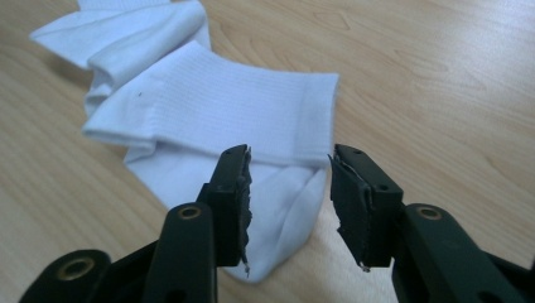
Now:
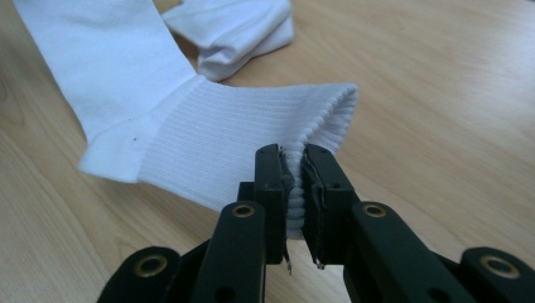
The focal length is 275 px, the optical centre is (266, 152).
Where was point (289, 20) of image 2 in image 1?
[205, 27]
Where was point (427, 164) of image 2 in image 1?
hidden
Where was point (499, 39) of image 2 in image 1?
[459, 38]
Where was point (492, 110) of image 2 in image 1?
[453, 133]
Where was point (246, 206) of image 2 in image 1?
on the gripper
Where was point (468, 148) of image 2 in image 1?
[425, 188]
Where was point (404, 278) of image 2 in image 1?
on the gripper
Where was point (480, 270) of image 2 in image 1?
on the gripper
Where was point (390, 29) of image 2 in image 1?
[334, 30]
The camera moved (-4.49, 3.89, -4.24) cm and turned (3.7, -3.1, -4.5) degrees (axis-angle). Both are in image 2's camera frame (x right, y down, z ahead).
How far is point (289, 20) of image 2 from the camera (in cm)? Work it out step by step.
In image 1: (205, 27)
Lens distortion: small
With the camera's turn undone = (205, 27) rotated by (-3.7, 3.1, 4.5) degrees = (231, 45)
Parallax in x = 231 - 289 = -58 px
Pixels from centre = 231 - 266 = -35 px
Depth = (focal length × move right - pixels from centre × move ahead) / parallax = (275 × (-4.49) - (-35) × (-4.24)) / (-58) = (-1234.75 - 148.4) / (-58) = -1383.15 / (-58) = 23.8 cm
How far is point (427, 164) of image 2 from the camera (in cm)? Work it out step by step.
In image 1: hidden, so can't triangulate
Estimated depth ≈ 18.1 cm
